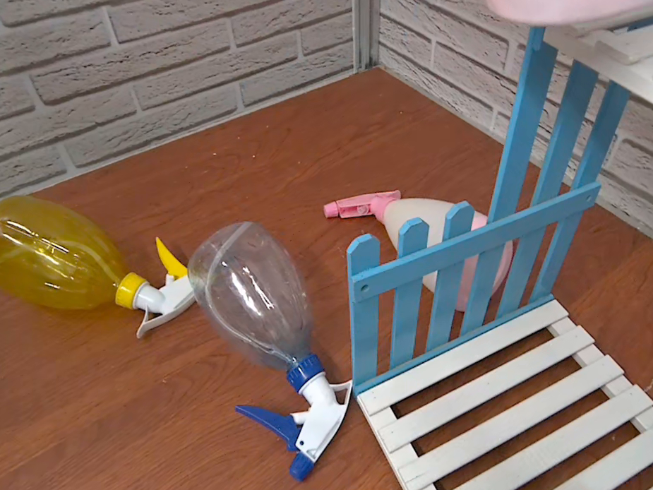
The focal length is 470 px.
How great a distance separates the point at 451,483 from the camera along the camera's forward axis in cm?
34.8

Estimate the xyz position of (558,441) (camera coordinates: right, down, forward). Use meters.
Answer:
(0.185, 0.146, 0.354)

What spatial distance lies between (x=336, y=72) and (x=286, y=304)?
60.3 cm

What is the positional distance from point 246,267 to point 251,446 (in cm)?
13.7

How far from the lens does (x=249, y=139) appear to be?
0.705m

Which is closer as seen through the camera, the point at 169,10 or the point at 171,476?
the point at 171,476

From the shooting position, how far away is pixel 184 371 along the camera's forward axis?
1.454ft

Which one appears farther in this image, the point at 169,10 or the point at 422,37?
the point at 422,37

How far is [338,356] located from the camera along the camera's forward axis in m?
0.440

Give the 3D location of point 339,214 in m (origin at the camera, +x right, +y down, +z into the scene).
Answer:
(0.018, -0.033, 0.570)

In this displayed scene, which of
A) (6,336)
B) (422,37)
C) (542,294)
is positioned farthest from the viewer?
(422,37)

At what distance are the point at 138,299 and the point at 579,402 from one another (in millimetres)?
415

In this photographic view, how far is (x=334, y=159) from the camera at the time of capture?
0.661 metres

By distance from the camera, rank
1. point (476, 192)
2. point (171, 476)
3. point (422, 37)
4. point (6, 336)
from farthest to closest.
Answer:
point (422, 37)
point (476, 192)
point (6, 336)
point (171, 476)

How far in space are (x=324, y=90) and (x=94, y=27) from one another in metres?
0.324

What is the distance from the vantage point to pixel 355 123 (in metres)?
0.725

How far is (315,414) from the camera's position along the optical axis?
1.252 feet

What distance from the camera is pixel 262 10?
76.4 cm

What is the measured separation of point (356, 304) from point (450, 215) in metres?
0.086

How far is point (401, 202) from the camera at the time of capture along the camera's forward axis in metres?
0.511

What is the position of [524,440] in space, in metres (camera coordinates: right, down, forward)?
(0.163, 0.149, 0.367)

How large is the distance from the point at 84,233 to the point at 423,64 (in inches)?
22.17
